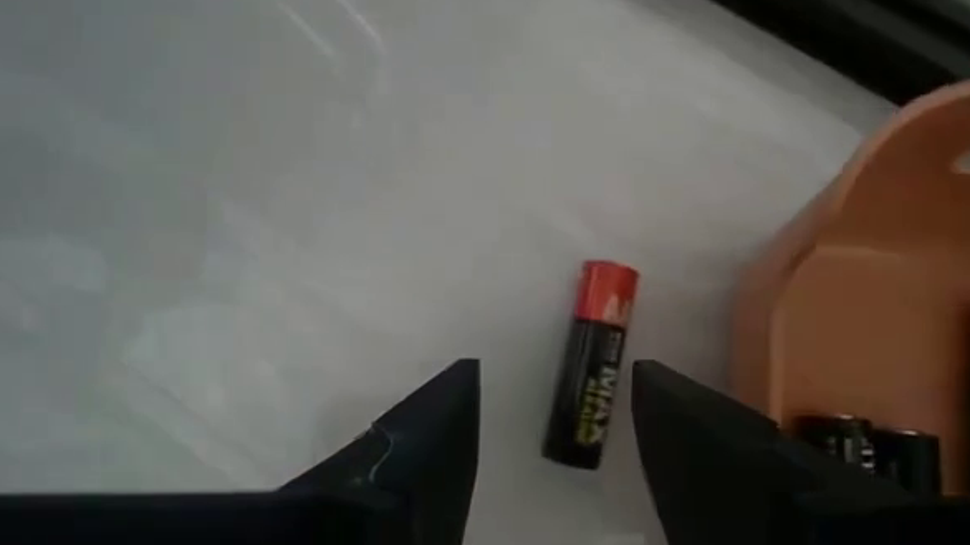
**Shift the hand to face the orange bin @ (896,287): how much over and up or down (millimeters)?**
Right 93 millimetres; up 7 millimetres.

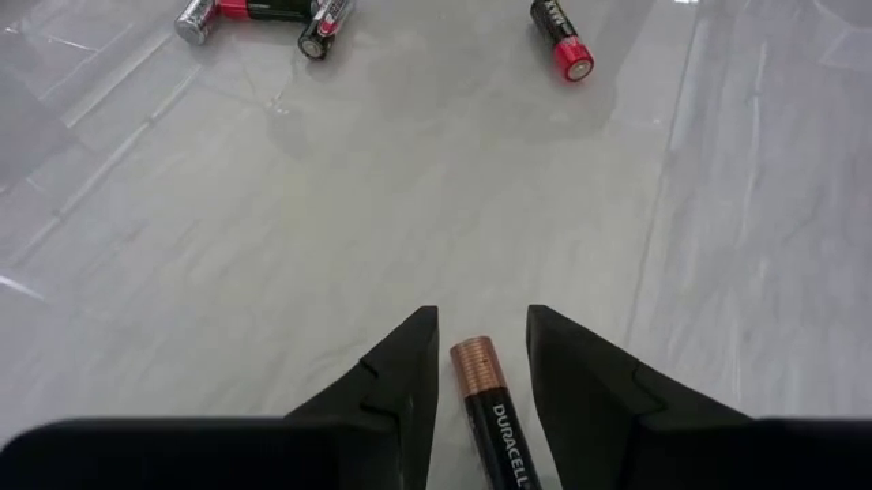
**Shift the hand to face the copper-tipped Duracell battery @ (480,396): how much over and up or down (millimeters)?**
Right 2 millimetres; down 30 millimetres.

